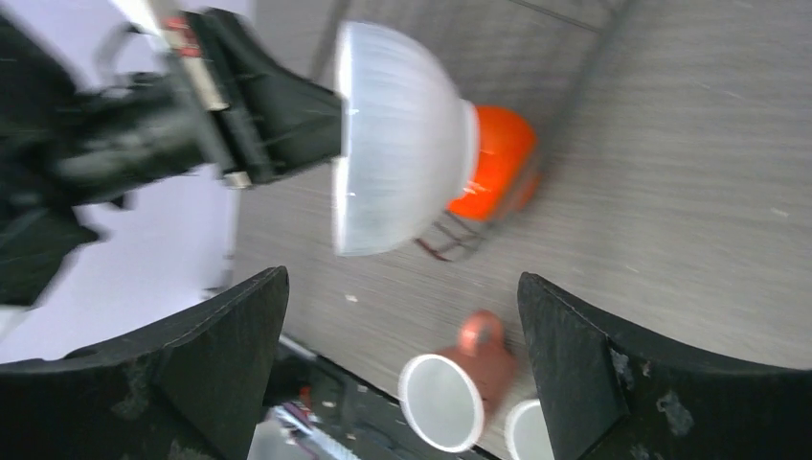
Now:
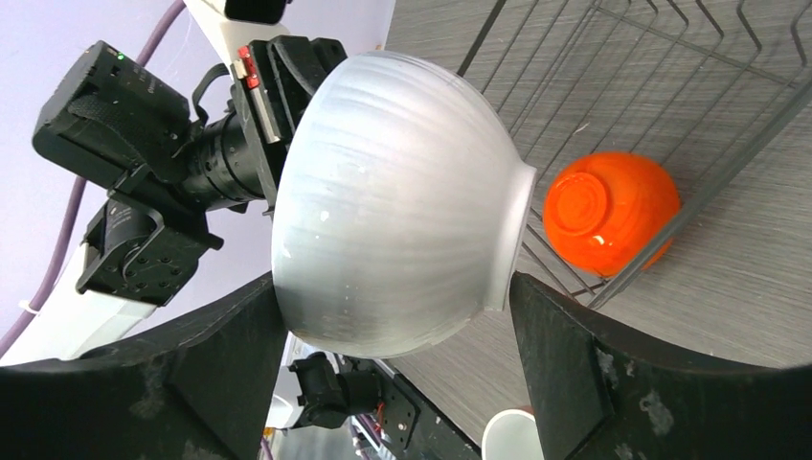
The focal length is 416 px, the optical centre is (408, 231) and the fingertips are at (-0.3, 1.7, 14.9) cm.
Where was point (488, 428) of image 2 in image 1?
[407, 378]
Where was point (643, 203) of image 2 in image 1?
[509, 150]
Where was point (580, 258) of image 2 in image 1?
[464, 207]
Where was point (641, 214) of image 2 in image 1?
[508, 160]
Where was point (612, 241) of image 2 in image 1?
[490, 187]
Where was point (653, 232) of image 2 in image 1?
[519, 174]
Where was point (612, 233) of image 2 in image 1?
[488, 181]
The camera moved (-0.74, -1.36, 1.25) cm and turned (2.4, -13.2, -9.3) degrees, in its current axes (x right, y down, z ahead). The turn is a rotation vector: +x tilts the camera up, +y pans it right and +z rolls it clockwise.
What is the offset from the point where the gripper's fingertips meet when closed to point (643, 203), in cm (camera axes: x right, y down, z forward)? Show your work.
Same point in image 1: (509, 150)
Lens distortion: small, but the parallax is too slight for a reliable depth
Depth by eye ≈ 31.0 cm
Right of the camera ≈ 17.8 cm
Down from the camera ≈ -2.1 cm
Offset = (right, down, depth) - fingertips = (17.8, -2.1, 31.0) - (-0.3, 1.7, 14.9) = (18.1, -3.8, 16.1) cm
Between the fingers? no
